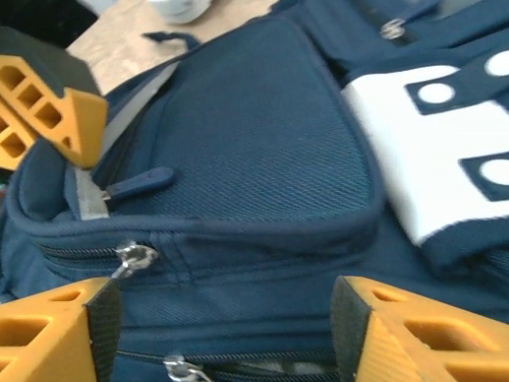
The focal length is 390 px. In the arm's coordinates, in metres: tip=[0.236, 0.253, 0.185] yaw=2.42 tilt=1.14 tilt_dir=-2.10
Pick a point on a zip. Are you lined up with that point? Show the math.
Zip: pixel (202, 369)
Spot straight below the gripper: (274, 329)
Error right in the picture ≈ -0.027 m
Error up in the picture ≈ -0.010 m
Picture right, in the arm's axes = (cos(yaw), sin(yaw)) = (cos(2.42), sin(2.42)) = (-0.751, 0.661)
Picture up, in the arm's axes = (-sin(yaw), cos(yaw)) = (-0.661, -0.751)
Move = error right × picture right + error up × picture up = -0.027 × (-0.751, 0.661) + (-0.010) × (-0.661, -0.751) = (0.027, -0.010) m
New position = tip + move = (0.236, 0.253) + (0.027, -0.010) = (0.263, 0.243) m
Length of the move = √(0.027² + (-0.010)²) = 0.029 m
Lined up (within 0.02 m)? 0.029 ≥ 0.02, so no
